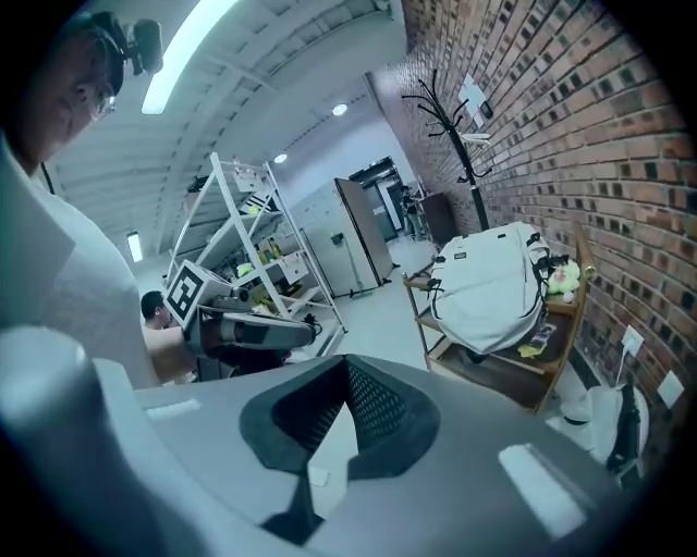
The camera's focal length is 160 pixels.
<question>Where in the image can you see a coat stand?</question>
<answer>[460, 143]</answer>
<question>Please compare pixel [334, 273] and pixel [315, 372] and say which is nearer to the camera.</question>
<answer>pixel [315, 372]</answer>
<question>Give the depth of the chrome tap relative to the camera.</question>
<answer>I can't answer that: there isn't a chrome tap in the photo.</answer>
